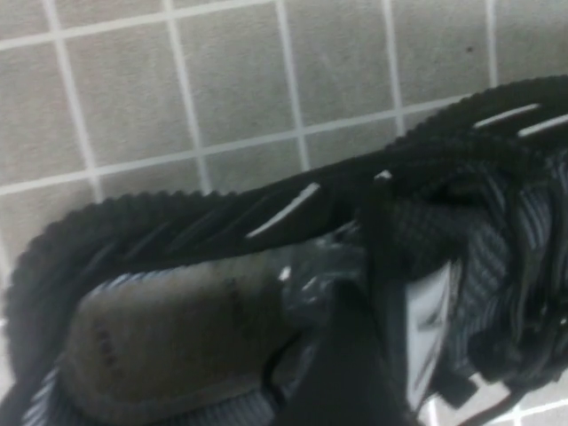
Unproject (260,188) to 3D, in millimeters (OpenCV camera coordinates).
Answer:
(-6, -12, 204)

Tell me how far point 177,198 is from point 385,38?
99 millimetres

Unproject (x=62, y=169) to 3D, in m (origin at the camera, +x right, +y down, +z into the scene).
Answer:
(-0.077, -0.018, 0.195)

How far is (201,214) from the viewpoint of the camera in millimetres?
197

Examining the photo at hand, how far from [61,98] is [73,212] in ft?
0.134

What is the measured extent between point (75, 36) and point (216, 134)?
0.191 feet

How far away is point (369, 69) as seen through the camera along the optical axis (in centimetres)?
20.3

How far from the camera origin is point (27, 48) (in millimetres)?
185

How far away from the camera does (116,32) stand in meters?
0.188

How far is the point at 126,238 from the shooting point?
191 millimetres

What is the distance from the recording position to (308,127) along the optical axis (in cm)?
20.4

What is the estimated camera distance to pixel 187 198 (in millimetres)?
201

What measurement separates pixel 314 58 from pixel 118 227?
0.095 meters

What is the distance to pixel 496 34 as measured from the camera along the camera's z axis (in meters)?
0.207

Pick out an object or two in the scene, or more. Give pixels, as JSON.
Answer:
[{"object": "insole", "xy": [169, 337]}, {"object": "white tongue label", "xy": [428, 327]}]
